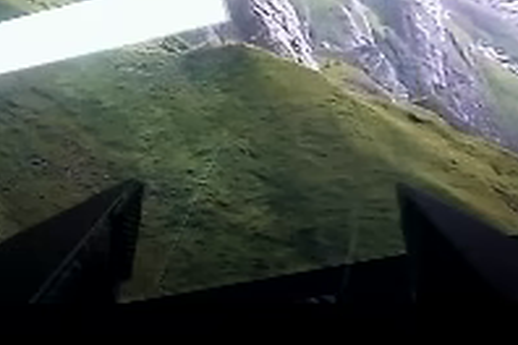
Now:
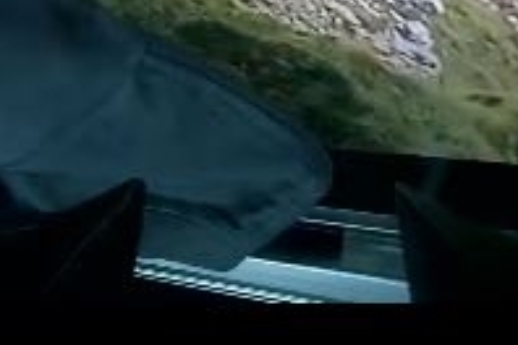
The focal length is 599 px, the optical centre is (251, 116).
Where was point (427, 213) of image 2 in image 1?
on the gripper
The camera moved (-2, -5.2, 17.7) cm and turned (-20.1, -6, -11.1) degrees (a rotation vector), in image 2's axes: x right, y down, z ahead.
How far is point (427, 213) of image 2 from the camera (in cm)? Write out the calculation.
Match in image 1: it moves with the camera, so can't triangulate
Estimated depth ~ 14.1 cm
